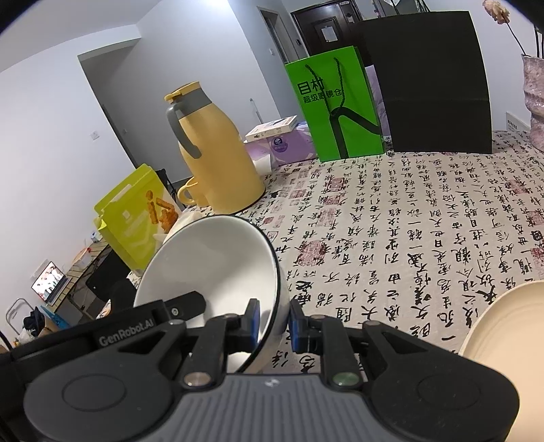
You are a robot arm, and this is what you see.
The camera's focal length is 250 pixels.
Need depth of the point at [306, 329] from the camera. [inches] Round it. 4 inches
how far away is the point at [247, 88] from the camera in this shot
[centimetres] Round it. 252 centimetres
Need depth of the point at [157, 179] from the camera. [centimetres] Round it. 60 centimetres
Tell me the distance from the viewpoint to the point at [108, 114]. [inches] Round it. 128 inches
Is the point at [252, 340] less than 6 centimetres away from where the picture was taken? no
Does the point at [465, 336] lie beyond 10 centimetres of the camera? yes
